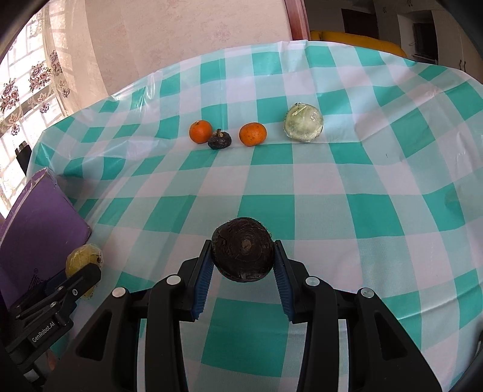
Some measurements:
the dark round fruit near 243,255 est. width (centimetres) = 3.9
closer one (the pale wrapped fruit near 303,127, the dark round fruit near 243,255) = dark round fruit
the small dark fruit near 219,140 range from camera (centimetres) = 28.2
